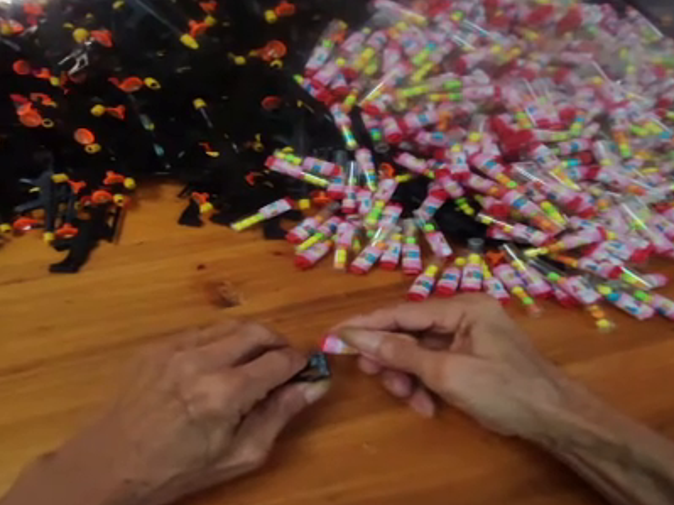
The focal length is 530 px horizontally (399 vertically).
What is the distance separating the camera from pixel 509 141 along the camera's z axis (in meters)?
0.410

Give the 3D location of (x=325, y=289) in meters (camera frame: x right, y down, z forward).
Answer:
(-0.009, 0.035, 0.377)

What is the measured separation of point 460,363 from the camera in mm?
251

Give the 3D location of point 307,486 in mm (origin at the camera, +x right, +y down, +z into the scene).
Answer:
(-16, 161, 276)

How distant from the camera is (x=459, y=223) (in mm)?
411

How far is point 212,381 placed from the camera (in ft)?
0.751

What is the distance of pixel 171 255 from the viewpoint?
15.81 inches

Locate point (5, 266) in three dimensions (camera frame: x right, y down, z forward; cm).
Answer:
(-25.4, 1.4, 38.6)

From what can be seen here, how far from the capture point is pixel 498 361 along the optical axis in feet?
0.828

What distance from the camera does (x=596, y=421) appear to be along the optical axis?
0.806 ft

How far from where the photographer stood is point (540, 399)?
9.73 inches

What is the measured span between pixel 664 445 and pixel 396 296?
0.180 metres

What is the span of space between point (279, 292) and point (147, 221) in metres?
0.150

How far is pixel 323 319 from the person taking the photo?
1.165 ft

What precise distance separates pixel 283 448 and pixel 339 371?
0.218 ft
